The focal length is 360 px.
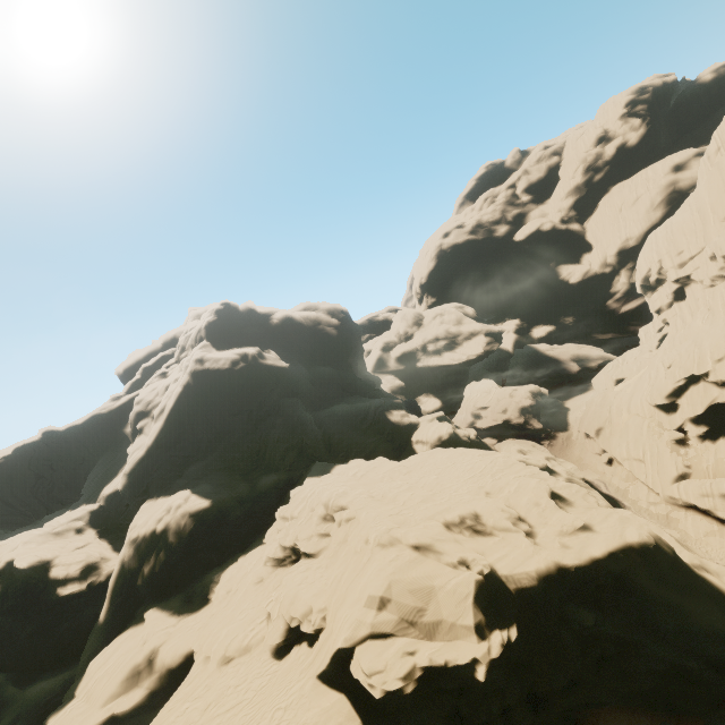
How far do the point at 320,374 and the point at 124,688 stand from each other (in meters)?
43.8

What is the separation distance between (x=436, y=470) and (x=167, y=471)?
3150cm

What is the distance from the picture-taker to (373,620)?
1802 cm

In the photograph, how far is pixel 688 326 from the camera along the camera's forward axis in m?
46.5

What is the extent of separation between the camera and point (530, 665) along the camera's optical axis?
64.5 feet

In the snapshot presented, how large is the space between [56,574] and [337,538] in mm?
27185

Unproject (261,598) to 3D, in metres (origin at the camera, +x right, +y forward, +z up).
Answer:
(-7.18, 25.67, -16.73)

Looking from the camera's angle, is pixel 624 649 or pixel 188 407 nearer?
pixel 624 649

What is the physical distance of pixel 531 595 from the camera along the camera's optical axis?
20.1 m

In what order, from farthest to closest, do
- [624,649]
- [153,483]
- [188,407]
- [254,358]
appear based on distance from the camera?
[254,358] > [188,407] > [153,483] > [624,649]

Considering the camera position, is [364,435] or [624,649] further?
[364,435]

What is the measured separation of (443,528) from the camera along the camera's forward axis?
24516 mm

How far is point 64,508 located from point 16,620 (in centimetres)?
2220

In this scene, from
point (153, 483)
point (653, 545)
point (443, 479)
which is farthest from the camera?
point (153, 483)

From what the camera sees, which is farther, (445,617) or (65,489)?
(65,489)

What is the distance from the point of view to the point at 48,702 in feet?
95.8

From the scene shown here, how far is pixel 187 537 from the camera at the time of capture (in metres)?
34.0

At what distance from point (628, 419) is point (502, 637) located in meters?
39.9

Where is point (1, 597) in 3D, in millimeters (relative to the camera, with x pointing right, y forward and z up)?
(-31834, 31984, -20740)

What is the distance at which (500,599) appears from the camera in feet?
64.0

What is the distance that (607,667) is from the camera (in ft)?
68.0

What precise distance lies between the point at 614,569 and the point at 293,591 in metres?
20.1

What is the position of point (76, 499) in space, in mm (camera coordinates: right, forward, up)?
(-42461, 53812, -20264)
